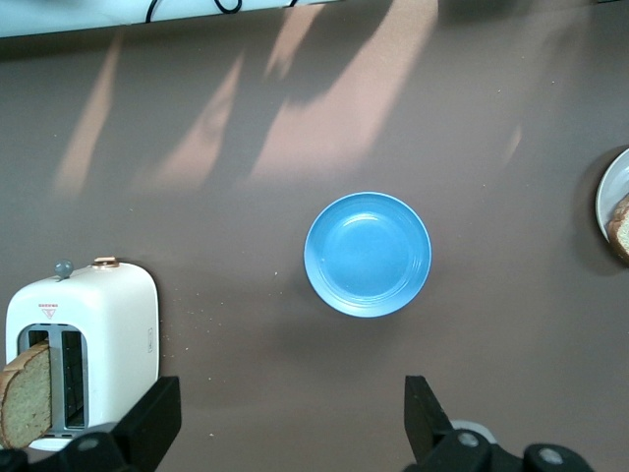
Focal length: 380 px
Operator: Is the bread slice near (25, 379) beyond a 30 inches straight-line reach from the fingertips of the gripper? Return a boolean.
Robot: false
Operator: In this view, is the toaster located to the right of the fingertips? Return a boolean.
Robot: false
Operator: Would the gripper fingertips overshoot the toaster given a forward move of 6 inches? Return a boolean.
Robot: false
